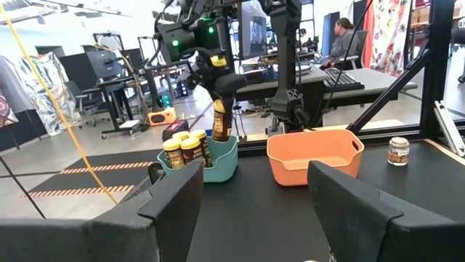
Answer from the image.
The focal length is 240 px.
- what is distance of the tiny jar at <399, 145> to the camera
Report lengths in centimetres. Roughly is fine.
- Somewhere near 54 centimetres.
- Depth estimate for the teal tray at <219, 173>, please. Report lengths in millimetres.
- It's roughly 595 millimetres from the lens.
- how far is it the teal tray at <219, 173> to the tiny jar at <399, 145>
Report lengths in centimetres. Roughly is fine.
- 43 centimetres
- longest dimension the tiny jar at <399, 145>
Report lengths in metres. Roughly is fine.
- Approximately 0.07 metres.
